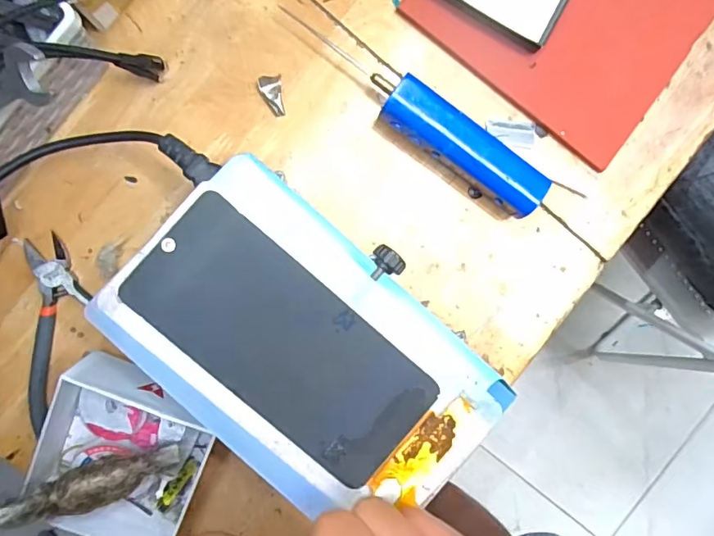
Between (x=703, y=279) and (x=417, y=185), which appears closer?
(x=417, y=185)

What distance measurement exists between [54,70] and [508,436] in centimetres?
110.1

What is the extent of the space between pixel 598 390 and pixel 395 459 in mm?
1045

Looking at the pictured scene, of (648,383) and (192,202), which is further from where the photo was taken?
(648,383)

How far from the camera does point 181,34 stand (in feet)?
1.18

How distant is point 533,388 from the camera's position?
3.768 ft

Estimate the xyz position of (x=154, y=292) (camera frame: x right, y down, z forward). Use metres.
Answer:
(-0.094, 0.012, 0.237)

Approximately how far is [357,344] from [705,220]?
0.46 meters

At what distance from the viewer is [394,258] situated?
262mm

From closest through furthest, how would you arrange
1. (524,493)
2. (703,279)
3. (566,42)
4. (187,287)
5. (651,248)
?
(187,287)
(566,42)
(703,279)
(651,248)
(524,493)

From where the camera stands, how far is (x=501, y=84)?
380 millimetres

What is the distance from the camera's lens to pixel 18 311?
36.5 cm

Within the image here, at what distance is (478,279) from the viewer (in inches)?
15.47

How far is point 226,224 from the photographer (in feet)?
0.79

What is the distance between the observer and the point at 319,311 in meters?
0.25

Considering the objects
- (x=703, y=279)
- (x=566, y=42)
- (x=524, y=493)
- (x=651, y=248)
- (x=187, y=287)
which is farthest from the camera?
(x=524, y=493)

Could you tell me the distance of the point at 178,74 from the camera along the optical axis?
360mm

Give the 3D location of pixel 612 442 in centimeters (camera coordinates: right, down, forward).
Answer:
(57.4, 39.4, 115.7)

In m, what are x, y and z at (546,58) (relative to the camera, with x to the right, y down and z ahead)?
(0.140, -0.155, 0.380)

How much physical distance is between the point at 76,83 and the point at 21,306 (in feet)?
0.53

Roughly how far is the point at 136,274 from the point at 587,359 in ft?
3.63

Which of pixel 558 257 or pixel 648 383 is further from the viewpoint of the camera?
pixel 648 383

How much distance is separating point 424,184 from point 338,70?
0.340 ft
